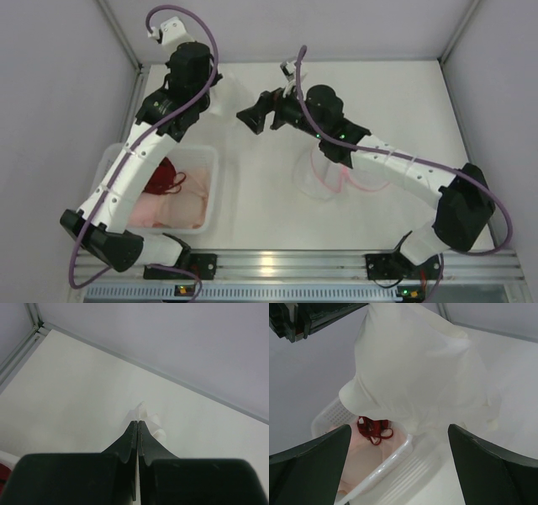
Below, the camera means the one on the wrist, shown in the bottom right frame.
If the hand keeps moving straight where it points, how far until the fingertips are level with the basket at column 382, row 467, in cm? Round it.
5 centimetres
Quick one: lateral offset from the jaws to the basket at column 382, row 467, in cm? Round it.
4 centimetres to the left
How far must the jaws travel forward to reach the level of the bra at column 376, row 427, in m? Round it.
0.19 metres
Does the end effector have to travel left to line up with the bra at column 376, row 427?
Yes
